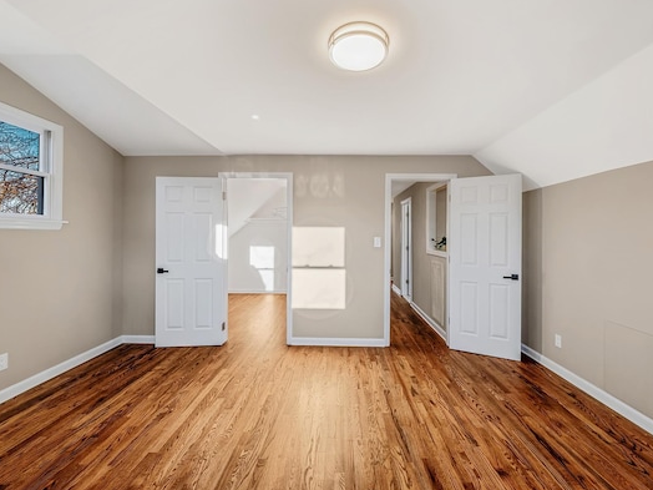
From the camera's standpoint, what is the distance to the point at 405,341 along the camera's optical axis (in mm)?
3930

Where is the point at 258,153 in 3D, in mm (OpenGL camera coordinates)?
(-794, 1078, -3796)

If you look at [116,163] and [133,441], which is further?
[116,163]

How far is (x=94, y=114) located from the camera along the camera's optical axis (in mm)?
3107

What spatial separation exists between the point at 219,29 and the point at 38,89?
7.27 ft

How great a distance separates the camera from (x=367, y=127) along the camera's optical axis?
2872 millimetres

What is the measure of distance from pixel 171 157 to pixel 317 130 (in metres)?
2.02

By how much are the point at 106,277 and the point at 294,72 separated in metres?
3.21

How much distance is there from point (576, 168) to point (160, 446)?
12.2 feet

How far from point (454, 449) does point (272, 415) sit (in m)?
1.23

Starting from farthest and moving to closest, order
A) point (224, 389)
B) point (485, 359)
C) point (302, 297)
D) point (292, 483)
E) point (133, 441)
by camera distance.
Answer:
1. point (302, 297)
2. point (485, 359)
3. point (224, 389)
4. point (133, 441)
5. point (292, 483)

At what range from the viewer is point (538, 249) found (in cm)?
322

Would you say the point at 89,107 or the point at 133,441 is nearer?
the point at 133,441

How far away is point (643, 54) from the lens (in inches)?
63.0

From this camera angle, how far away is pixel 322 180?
379cm

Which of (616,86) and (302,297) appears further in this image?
(302,297)

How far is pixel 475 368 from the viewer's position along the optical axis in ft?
10.1

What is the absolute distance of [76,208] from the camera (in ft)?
10.7

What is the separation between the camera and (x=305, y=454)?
1.88 metres

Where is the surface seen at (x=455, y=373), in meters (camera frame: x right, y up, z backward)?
(1.23, -1.22, -2.97)

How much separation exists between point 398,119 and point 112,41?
197 centimetres

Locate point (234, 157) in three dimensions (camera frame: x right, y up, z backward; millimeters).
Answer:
(-1088, 1048, -3858)

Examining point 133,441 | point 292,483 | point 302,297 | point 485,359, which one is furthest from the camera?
point 302,297
